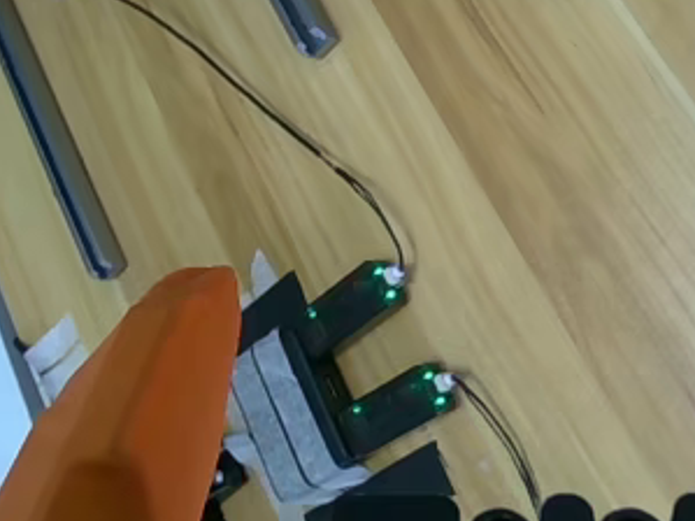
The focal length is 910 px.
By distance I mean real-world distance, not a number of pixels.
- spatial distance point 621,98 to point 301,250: 18 cm
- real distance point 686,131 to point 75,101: 37 cm
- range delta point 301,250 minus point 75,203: -9 cm
